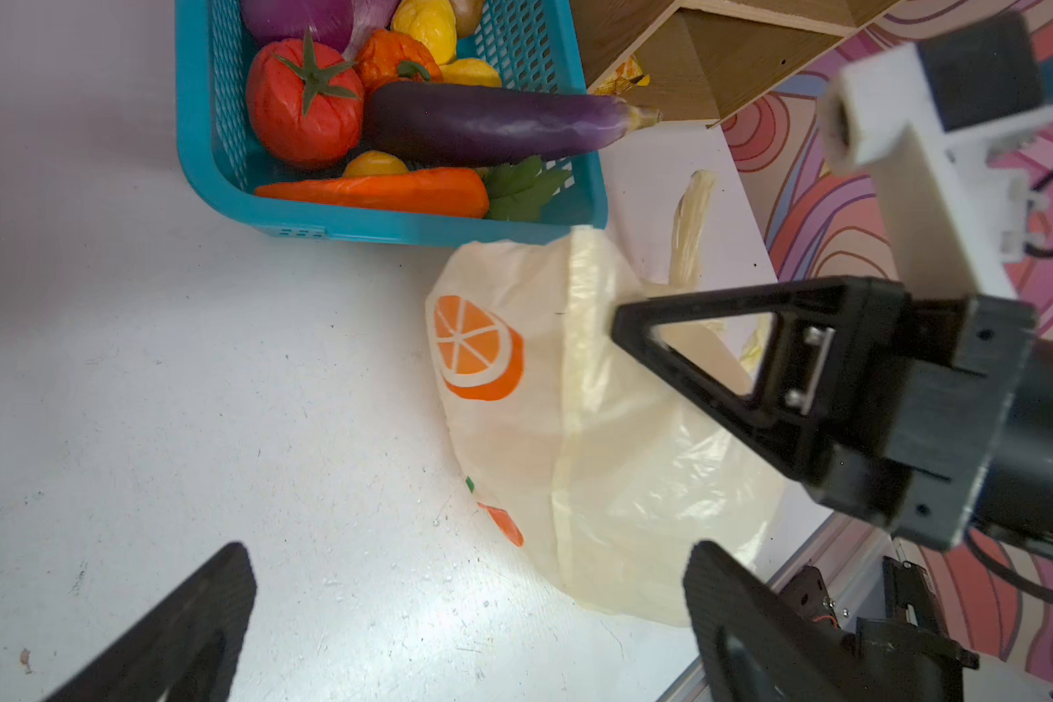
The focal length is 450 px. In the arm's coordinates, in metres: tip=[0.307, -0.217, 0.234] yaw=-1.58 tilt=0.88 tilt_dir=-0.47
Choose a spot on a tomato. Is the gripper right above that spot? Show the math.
Tomato: at (302, 84)
Going straight down, the gripper lands at: (296, 501)
Error right in the image: about -0.030 m
Error up in the image: about 0.235 m
Image right, in the arm's axes = (cos(yaw), sin(yaw)) = (cos(-1.58), sin(-1.58)) = (-0.009, -1.000)
Image up, in the arm's axes = (-sin(yaw), cos(yaw)) = (1.000, -0.009)
Move = error right * image right + error up * image up = -0.030 * (-0.009, -1.000) + 0.235 * (1.000, -0.009) = (0.235, 0.028) m
New position = tip + move = (0.307, -0.217) + (0.235, 0.028) = (0.542, -0.189) m
Distance to move = sqrt(0.235^2 + 0.028^2) = 0.237 m
Lined up (within 0.02 m)? 0.237 >= 0.02, so no
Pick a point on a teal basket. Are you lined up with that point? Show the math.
Teal basket: at (525, 40)
Going straight down, the gripper lands at: (296, 501)
Error right in the image: about 0.138 m
Error up in the image: about 0.341 m
Image right, in the arm's axes = (cos(yaw), sin(yaw)) = (cos(-1.58), sin(-1.58)) = (-0.009, -1.000)
Image up, in the arm's axes = (-sin(yaw), cos(yaw)) = (1.000, -0.009)
Move = error right * image right + error up * image up = 0.138 * (-0.009, -1.000) + 0.341 * (1.000, -0.009) = (0.340, -0.141) m
New position = tip + move = (0.307, -0.217) + (0.340, -0.141) = (0.647, -0.358) m
Distance to move = sqrt(0.340^2 + (-0.141)^2) = 0.368 m
Lined up (within 0.02 m)? 0.368 >= 0.02, so no
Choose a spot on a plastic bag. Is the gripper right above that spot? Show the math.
Plastic bag: at (645, 479)
Going straight down, the gripper lands at: (296, 501)
Error right in the image: about 0.126 m
Error up in the image: about 0.014 m
Image right, in the arm's axes = (cos(yaw), sin(yaw)) = (cos(-1.58), sin(-1.58)) = (-0.009, -1.000)
Image up, in the arm's axes = (-sin(yaw), cos(yaw)) = (1.000, -0.009)
Move = error right * image right + error up * image up = 0.126 * (-0.009, -1.000) + 0.014 * (1.000, -0.009) = (0.013, -0.126) m
New position = tip + move = (0.307, -0.217) + (0.013, -0.126) = (0.320, -0.343) m
Distance to move = sqrt(0.013^2 + (-0.126)^2) = 0.127 m
Lined up (within 0.02 m)? 0.127 >= 0.02, so no
